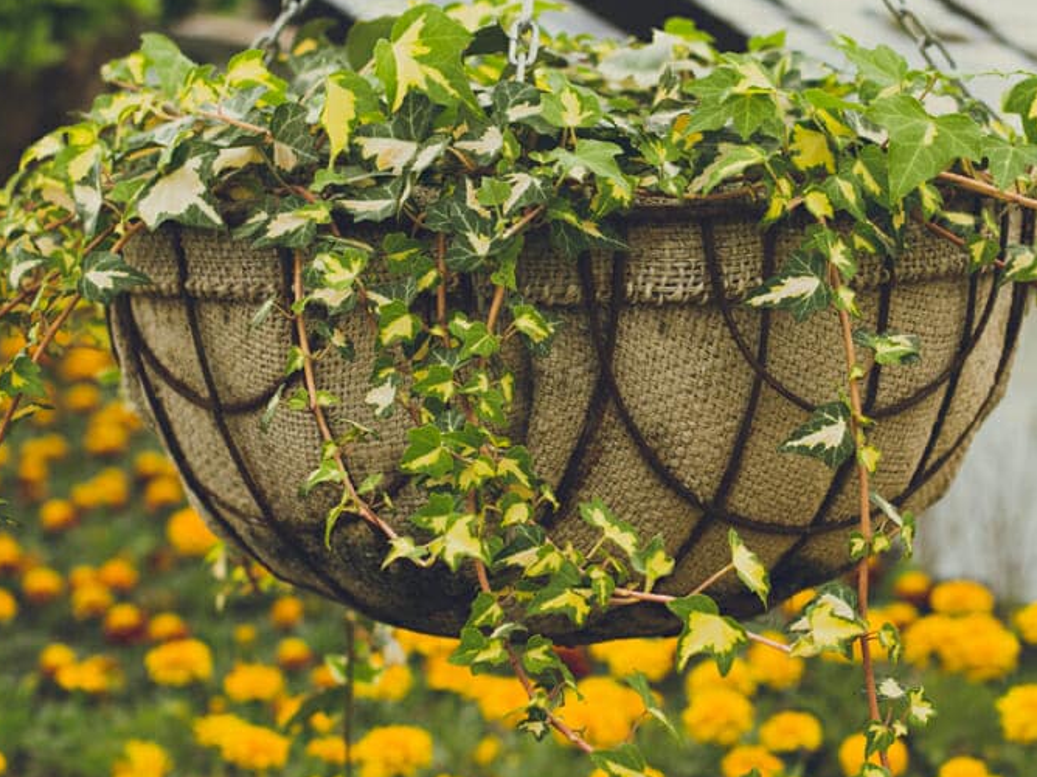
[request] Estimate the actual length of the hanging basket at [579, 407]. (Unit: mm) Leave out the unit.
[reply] 369
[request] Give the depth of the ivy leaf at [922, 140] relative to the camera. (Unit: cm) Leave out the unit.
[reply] 101.6
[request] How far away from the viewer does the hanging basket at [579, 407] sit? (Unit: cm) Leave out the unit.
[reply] 105.2
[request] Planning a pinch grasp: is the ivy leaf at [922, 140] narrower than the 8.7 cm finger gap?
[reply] yep
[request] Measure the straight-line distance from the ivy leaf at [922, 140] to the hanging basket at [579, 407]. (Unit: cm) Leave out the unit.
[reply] 18.2
